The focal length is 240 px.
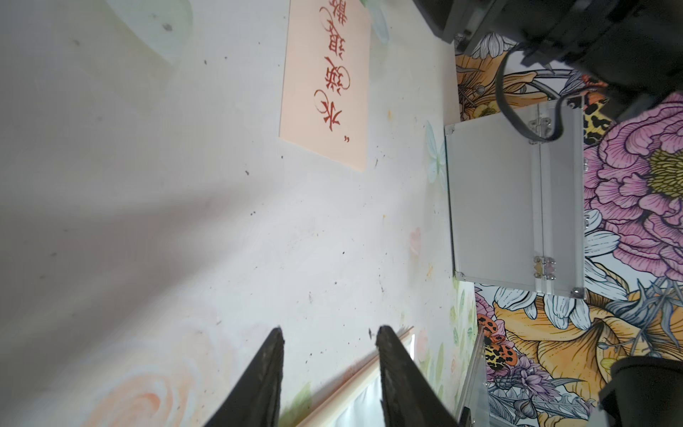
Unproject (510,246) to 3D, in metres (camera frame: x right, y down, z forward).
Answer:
(0.267, 0.056, 0.363)

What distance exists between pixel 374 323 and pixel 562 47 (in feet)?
0.771

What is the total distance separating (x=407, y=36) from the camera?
0.965ft

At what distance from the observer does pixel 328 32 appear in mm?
183

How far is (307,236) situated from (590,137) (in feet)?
1.780

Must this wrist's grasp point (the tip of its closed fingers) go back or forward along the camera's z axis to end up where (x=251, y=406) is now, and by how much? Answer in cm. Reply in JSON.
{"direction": "back", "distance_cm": 3.5}

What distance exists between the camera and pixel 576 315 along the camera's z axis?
49.7cm

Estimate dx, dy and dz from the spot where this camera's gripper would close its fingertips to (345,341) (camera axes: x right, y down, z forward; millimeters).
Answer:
(9, 50, 95)

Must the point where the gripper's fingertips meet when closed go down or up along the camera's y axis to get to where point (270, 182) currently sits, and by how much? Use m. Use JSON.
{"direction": "up", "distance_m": 0.064}

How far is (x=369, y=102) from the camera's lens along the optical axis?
0.738ft

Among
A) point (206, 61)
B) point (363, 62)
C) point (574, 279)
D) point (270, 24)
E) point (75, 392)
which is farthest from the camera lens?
point (574, 279)

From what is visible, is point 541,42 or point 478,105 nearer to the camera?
point 541,42

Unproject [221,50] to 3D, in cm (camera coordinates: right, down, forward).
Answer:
(-5.7, -7.4, 12.1)

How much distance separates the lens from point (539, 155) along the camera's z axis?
0.328 m

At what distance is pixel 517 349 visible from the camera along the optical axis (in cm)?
58.9

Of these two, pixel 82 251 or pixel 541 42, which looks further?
pixel 541 42

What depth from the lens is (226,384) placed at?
11.8cm

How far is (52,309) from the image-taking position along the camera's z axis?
7.7cm

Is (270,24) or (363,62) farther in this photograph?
(363,62)

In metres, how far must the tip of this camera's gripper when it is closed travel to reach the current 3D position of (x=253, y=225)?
0.071

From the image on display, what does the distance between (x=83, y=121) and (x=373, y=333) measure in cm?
23.1

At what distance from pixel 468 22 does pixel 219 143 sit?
0.185 m

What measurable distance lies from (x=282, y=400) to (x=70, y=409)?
9.8 cm

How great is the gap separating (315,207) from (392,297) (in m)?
0.141

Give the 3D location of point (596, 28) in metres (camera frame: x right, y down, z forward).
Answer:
(0.153, -0.097, 0.139)

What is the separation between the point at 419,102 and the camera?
319 millimetres

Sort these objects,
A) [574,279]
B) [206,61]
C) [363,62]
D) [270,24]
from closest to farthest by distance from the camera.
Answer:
[206,61]
[270,24]
[363,62]
[574,279]
